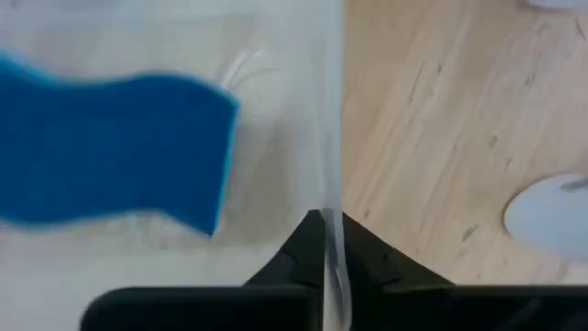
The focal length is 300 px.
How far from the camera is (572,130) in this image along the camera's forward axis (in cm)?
17.7

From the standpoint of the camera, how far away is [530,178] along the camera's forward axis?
0.578ft

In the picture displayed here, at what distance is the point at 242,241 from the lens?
0.514 feet

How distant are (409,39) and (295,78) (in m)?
0.066

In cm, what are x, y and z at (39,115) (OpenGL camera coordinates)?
(-12.0, 2.5, -13.8)

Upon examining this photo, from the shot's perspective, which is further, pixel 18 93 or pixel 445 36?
pixel 445 36

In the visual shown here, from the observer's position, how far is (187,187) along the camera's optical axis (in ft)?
0.488

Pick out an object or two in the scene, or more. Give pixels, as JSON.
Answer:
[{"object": "clear bin", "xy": [275, 138]}]

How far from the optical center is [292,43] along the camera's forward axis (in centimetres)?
14.9

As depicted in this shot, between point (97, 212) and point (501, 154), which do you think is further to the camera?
point (501, 154)

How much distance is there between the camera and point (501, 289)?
0.115ft

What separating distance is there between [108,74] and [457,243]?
20.8cm

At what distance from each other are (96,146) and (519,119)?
0.228m

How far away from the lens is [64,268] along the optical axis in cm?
14.8

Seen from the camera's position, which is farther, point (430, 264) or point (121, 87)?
point (430, 264)

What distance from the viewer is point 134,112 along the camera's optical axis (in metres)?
0.142

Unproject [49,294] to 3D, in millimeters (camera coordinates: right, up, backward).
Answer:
(-124, -63, -148)
